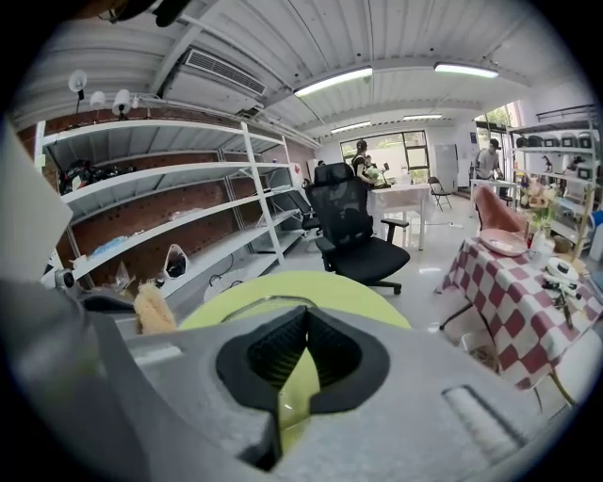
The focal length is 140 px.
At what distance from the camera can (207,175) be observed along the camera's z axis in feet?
4.75

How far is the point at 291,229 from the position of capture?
10.050 feet

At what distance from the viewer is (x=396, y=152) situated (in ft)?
14.07

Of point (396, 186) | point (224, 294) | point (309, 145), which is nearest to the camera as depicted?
point (224, 294)

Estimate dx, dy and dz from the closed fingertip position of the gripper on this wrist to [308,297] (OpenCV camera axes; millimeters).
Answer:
(17, 107, 251)

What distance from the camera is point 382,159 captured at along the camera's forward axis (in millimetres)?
4586

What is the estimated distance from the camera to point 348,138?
472.2cm

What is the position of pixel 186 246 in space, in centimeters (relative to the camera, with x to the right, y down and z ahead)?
(-143.7, 11.7, 143.5)

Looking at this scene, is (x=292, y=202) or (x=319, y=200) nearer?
(x=319, y=200)

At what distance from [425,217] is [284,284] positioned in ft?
5.93

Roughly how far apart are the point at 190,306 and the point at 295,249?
1.81 metres

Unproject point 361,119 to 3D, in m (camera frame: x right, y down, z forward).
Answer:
(1.741, -3.616, 3.472)

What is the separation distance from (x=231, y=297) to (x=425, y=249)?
2214 millimetres

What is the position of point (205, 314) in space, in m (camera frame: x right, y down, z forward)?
(-0.295, 0.235, 0.344)

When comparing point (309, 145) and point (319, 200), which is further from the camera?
point (309, 145)

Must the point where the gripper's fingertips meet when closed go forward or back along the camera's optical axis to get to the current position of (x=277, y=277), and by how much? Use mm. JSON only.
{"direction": "forward", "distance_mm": 369}

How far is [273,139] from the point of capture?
2071 mm

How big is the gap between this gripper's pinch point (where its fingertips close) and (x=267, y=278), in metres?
0.41

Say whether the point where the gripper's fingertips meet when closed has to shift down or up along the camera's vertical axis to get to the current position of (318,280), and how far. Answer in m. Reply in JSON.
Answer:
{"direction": "down", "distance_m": 0.078}

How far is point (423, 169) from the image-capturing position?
161.92 inches

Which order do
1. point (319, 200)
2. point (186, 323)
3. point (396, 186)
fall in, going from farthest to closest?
point (396, 186) > point (319, 200) > point (186, 323)

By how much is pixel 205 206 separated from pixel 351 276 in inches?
78.29

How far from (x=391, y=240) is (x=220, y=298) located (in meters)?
1.18

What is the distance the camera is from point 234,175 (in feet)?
6.63

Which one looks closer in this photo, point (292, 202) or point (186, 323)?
point (186, 323)

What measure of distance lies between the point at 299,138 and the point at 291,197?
10.395 feet

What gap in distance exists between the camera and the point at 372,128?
419.1 cm
